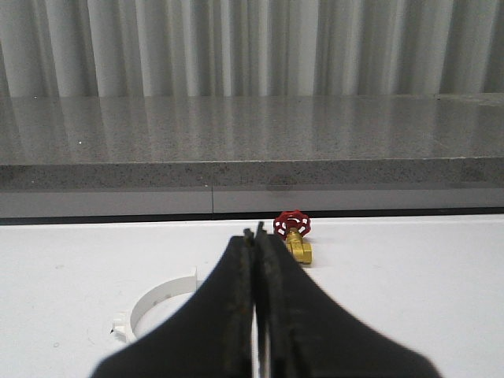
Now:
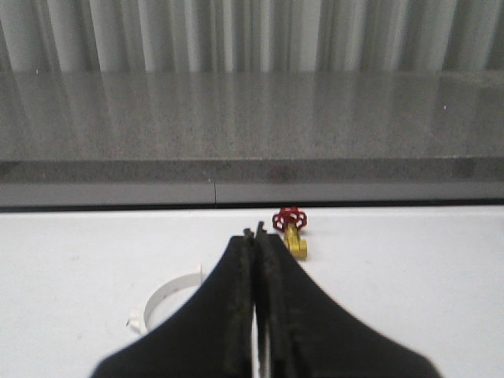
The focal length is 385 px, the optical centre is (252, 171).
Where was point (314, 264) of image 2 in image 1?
[320, 270]
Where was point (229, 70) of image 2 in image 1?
[228, 94]
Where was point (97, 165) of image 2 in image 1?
[88, 170]
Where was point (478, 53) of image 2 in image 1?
[474, 77]
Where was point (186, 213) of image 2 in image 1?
[181, 222]
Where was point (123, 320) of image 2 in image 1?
[107, 327]
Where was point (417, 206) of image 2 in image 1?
[426, 214]
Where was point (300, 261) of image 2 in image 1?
[304, 266]
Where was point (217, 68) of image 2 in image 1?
[216, 93]
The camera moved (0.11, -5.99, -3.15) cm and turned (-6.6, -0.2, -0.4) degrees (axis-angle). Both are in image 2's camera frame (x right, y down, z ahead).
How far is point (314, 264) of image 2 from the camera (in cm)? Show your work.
Match in image 1: (320, 270)
Lens distortion: small
Without the rotation = (320, 270) rotated by (6.6, 0.2, 0.4) degrees = (319, 224)
Disparity in y = 224 - 264 = -40 px
Pixels from centre = 224 - 171 = 53 px
Depth = (focal length × move down - pixels from centre × move ahead) / disparity = (385 × (-5.99) - 53 × (-3.15)) / (-40) = (-2306.15 - (-166.95)) / (-40) = -2139.2 / (-40) = 53.5 cm
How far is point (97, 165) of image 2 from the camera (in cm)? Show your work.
Match in image 1: (88, 170)
Lens distortion: small
Without the rotation = (88, 170) rotated by (6.6, 0.2, 0.4) degrees = (89, 124)
Disparity in y = 124 - 165 = -41 px
Pixels from centre = 124 - 171 = -47 px
Depth = (focal length × move down - pixels from centre × move ahead) / disparity = (385 × (-5.99) - (-47) × (-3.15)) / (-41) = (-2306.15 - 148.05) / (-41) = -2454.2 / (-41) = 59.9 cm
